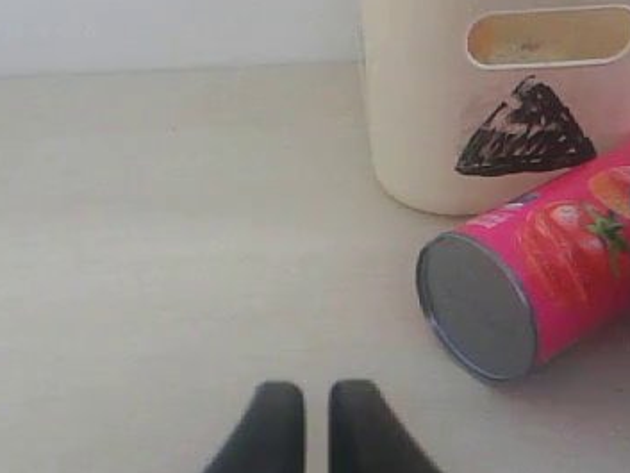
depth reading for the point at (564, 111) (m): 0.441
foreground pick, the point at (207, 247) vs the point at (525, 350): point at (525, 350)
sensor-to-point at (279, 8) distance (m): 0.659
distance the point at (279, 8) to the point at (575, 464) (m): 0.426
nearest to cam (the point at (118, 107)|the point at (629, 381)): point at (629, 381)
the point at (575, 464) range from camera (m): 0.350
